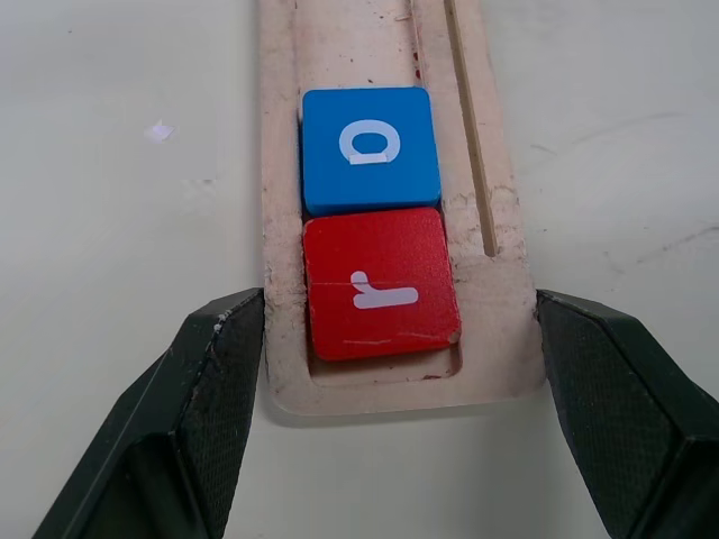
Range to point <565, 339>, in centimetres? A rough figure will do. Depth: 8 centimetres.
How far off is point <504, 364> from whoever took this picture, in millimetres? Around 97 millimetres.
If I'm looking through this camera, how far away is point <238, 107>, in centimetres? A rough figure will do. I'd estimate 13 centimetres.
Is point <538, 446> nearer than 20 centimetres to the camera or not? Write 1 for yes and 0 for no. 1
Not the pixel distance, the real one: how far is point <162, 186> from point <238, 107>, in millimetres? Roughly 32 millimetres in a straight line.
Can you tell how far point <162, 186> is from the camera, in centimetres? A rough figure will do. It's 12 centimetres away.
